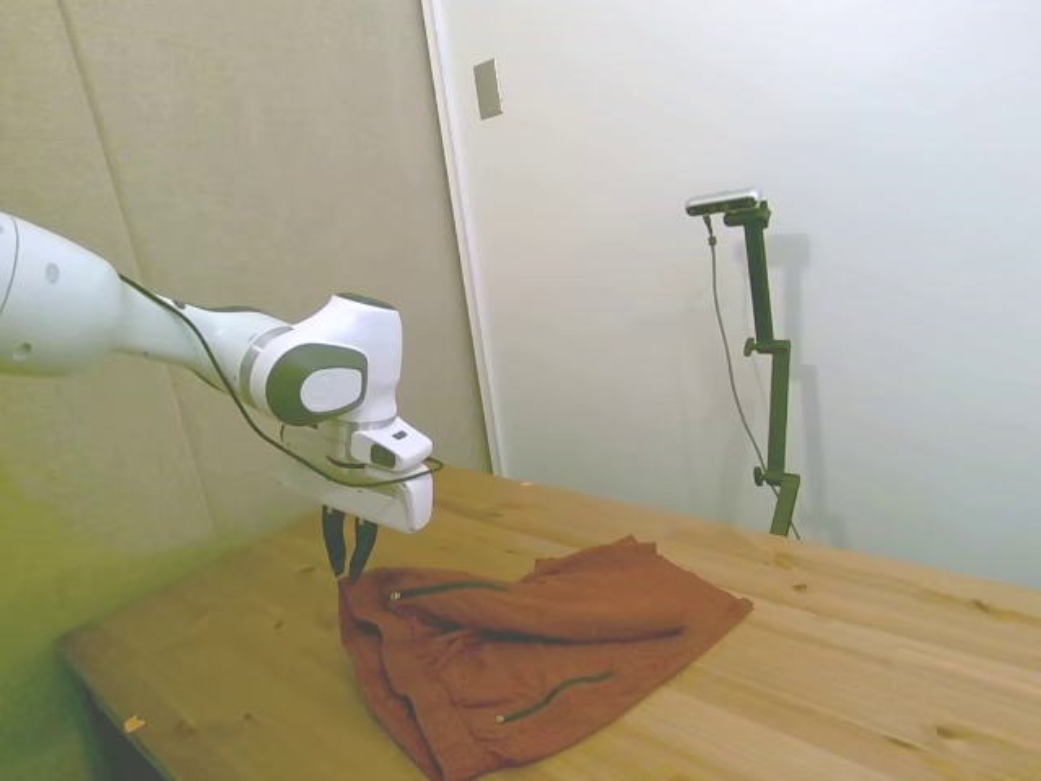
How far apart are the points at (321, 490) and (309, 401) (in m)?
0.18
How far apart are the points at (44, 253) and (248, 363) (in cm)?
20.5
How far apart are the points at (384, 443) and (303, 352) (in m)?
0.14
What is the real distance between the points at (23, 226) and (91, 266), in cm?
4.5
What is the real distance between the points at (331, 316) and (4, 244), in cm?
27.9
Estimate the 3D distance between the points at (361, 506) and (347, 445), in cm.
8.6
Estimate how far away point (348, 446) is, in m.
0.70
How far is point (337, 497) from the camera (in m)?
0.75
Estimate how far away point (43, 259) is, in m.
0.43
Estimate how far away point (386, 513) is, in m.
0.72
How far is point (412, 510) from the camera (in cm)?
70.6
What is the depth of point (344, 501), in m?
0.75
